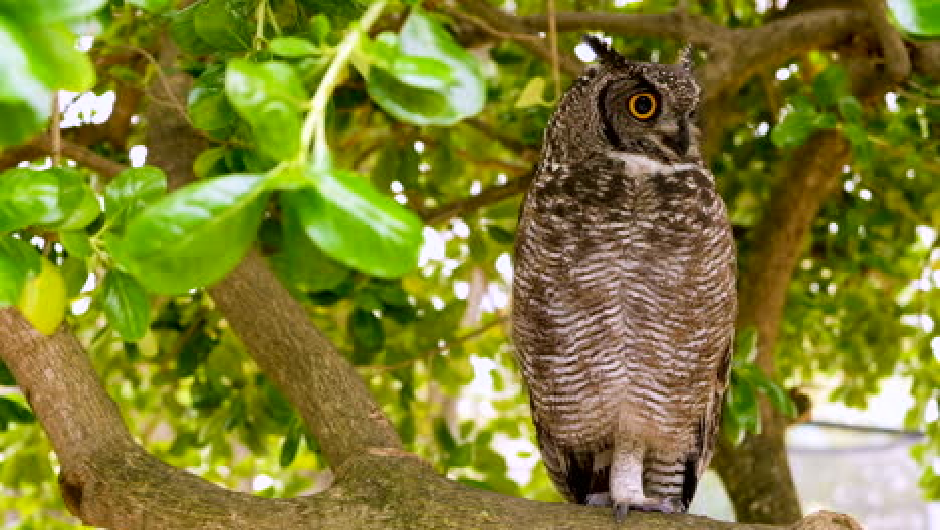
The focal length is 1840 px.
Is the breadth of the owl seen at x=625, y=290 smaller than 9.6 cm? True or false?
False
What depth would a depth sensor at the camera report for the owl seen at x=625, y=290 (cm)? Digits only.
164
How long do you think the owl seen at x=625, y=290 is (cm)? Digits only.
41
